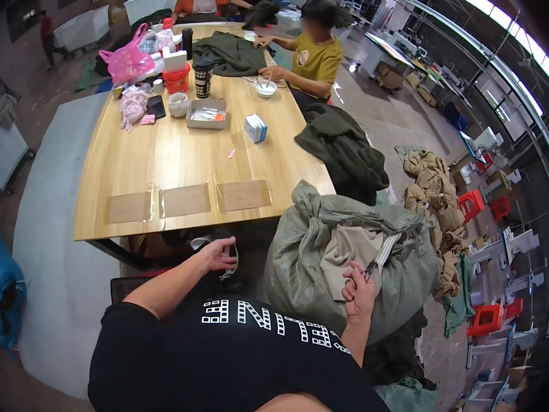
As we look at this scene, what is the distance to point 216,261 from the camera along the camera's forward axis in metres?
0.513

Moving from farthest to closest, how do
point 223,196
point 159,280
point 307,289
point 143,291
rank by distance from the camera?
point 223,196 → point 307,289 → point 159,280 → point 143,291

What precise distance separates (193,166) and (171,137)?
0.593 feet

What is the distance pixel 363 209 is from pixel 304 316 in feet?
1.049

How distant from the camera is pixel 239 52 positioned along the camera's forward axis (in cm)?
109.7

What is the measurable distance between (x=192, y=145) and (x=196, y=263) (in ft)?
1.616

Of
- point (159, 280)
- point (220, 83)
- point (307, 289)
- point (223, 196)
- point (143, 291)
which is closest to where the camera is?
point (143, 291)

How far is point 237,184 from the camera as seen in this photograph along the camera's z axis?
720 mm

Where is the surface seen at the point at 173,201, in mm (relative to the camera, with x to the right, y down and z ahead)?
(-328, -17, 640)

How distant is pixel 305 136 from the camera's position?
35.00 inches

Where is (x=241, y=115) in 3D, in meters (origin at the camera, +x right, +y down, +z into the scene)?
(-0.141, -0.397, 0.869)

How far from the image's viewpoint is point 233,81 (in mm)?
967

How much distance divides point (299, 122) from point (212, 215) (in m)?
0.597

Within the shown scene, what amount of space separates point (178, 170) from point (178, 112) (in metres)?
0.270

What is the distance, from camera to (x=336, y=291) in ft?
1.580

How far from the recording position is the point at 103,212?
0.545 metres

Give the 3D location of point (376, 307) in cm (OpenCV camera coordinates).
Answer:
(27.1, 26.1, 46.6)

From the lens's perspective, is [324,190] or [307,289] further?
[324,190]

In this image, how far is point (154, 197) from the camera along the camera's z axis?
62.5 cm

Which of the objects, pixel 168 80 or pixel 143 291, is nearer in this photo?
pixel 143 291

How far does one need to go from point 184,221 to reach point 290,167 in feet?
1.434

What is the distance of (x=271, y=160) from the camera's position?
2.608 ft
